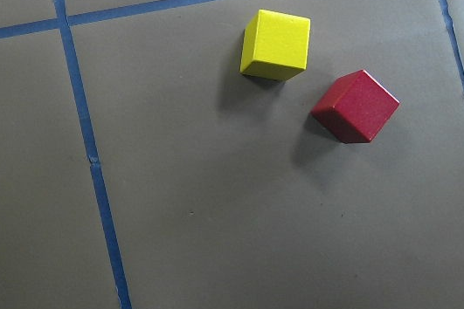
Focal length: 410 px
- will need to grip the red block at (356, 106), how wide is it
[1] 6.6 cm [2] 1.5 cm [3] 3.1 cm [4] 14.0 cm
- [1] 6.6 cm
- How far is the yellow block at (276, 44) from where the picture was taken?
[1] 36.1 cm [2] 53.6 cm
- [1] 36.1 cm
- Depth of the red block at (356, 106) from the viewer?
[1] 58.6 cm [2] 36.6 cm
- [2] 36.6 cm
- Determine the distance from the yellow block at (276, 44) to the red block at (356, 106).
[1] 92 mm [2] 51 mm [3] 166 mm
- [1] 92 mm
